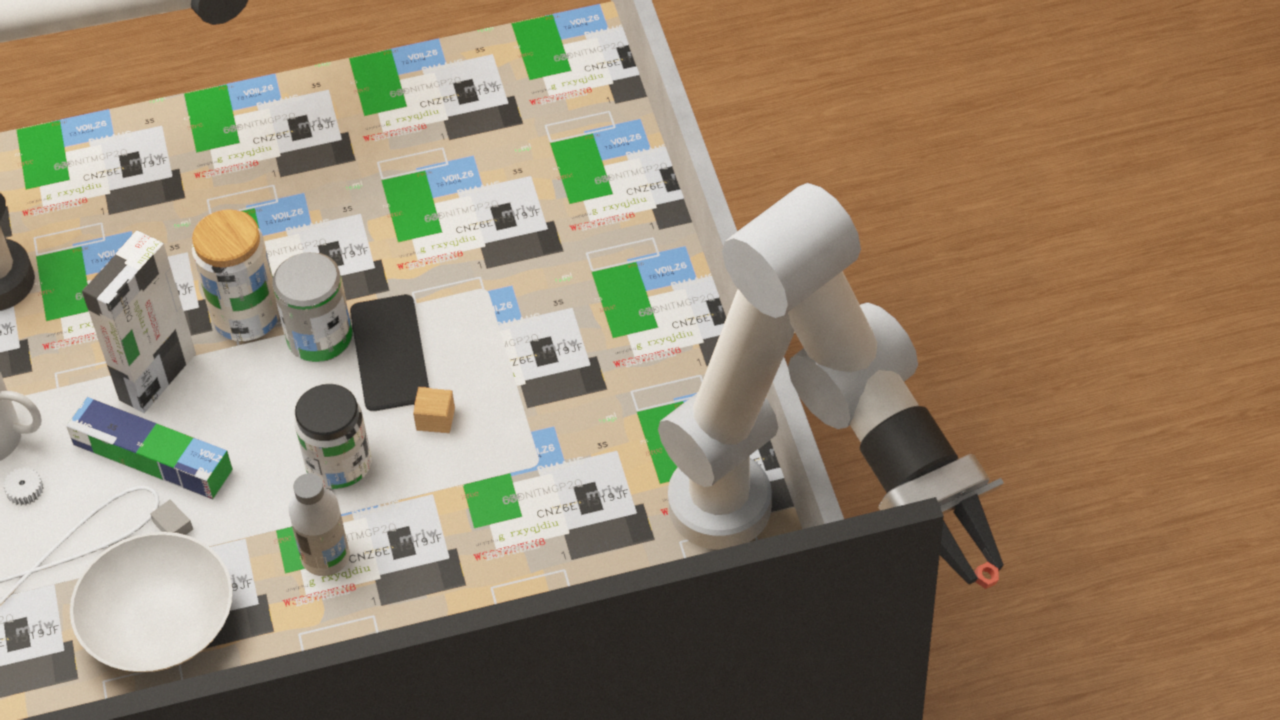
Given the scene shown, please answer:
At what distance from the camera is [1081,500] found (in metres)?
3.533

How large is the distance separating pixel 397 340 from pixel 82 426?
354mm

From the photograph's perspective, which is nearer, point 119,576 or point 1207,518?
point 119,576

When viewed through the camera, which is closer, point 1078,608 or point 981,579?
point 981,579

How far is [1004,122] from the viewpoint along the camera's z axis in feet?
12.960

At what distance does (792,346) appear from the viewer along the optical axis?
3.709 metres

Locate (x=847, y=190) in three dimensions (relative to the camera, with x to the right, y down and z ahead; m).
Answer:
(0.312, -0.255, 3.881)

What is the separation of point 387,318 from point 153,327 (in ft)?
0.871

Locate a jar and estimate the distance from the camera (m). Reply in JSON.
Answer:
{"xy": [235, 275], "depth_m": 2.776}

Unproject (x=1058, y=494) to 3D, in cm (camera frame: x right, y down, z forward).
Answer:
(57.5, 18.5, 354.1)

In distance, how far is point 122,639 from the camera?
264.4 centimetres

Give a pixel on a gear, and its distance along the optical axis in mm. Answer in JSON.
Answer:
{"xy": [23, 486], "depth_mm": 2750}

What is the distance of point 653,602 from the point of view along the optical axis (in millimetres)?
2122

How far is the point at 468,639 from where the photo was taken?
6.867ft

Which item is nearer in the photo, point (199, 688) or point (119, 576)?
point (199, 688)

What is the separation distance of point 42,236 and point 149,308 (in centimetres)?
30.6

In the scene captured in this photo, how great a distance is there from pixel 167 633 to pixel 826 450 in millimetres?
1219

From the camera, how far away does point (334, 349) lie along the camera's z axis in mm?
2840

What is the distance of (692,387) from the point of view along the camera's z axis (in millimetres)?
2814
